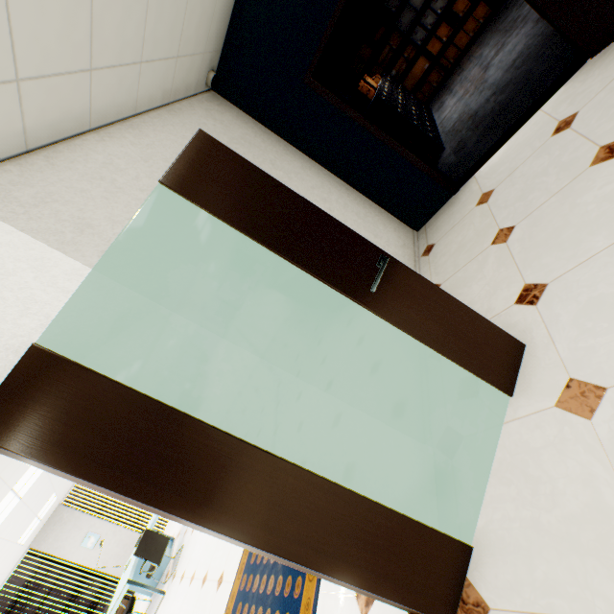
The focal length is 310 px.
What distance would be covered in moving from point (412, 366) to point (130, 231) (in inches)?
84.9

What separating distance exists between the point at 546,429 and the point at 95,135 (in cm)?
324

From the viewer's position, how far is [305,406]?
172 cm

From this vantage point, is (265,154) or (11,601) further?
(11,601)

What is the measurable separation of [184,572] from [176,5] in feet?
25.2

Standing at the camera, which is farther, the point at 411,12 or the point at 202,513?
the point at 411,12

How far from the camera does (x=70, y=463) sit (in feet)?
3.44

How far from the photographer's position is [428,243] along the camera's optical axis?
11.8 ft

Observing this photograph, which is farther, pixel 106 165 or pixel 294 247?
pixel 106 165

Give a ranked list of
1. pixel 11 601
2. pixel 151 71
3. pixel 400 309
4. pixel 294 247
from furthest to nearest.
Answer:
pixel 11 601, pixel 151 71, pixel 400 309, pixel 294 247

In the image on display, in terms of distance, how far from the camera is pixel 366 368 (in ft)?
7.01

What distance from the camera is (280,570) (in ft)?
9.16

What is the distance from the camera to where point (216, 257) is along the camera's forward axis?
2.04 meters

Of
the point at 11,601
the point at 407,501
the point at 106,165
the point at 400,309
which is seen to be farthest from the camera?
the point at 11,601

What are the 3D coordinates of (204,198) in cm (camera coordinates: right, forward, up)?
(-45, 134, 47)

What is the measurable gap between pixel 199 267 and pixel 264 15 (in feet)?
9.19

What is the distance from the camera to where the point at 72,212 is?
5.59 ft

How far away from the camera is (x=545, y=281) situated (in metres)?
1.89

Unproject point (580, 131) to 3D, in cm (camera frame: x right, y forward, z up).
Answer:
(205, 230, 131)

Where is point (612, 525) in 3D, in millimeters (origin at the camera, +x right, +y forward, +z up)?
(1098, 1104, -785)

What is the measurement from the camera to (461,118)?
484cm

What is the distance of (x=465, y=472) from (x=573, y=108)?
9.75 feet

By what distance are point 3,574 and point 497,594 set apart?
10.6m
